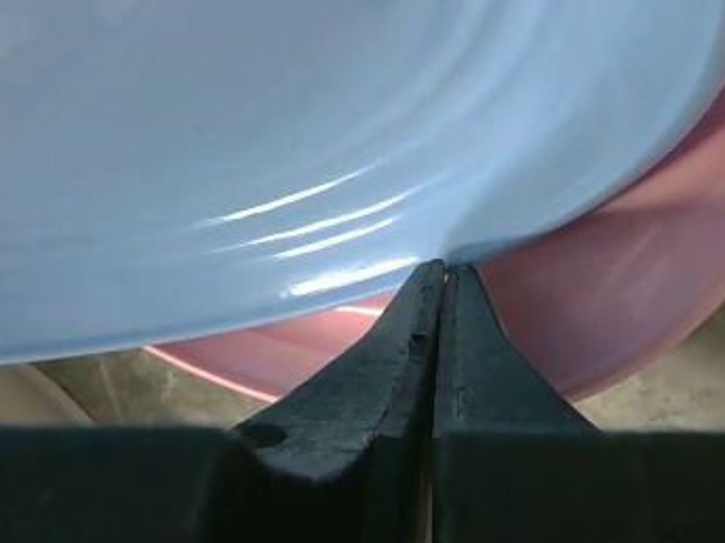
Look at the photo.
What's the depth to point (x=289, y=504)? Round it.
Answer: 0.05 metres.
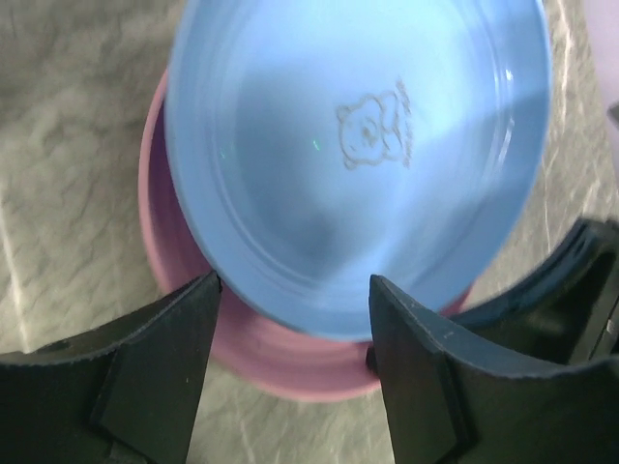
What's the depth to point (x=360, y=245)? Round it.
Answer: 0.20 metres.
